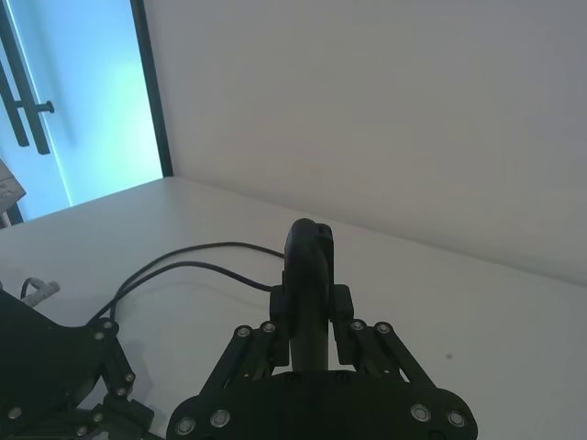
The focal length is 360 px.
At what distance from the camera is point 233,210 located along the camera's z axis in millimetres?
602

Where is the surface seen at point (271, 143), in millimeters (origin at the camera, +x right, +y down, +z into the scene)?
(-42, -133, 627)

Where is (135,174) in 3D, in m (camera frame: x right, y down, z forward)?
(-0.461, -0.131, 1.035)

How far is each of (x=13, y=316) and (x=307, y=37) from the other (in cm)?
47.3

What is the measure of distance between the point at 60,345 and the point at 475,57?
1.595 ft

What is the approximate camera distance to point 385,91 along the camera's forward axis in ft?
1.579

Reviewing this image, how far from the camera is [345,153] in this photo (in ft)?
1.816

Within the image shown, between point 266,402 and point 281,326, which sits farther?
point 281,326

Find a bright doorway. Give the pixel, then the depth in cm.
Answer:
(78, 102), 106.0 cm

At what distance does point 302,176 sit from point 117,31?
60.5cm

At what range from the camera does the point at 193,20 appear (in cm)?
61.5

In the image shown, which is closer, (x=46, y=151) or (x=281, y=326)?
(x=281, y=326)

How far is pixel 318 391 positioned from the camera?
0.358 ft

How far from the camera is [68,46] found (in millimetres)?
976

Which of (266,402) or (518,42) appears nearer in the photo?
(266,402)

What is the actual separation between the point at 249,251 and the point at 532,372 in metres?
0.340

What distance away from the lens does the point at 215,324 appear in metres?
0.378

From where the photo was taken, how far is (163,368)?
13.02 inches
